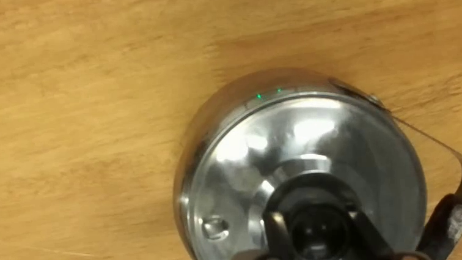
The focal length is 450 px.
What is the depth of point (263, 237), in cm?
17.8
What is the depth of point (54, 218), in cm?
25.8
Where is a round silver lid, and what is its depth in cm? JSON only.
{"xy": [305, 129], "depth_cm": 17.2}
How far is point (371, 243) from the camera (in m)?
0.146
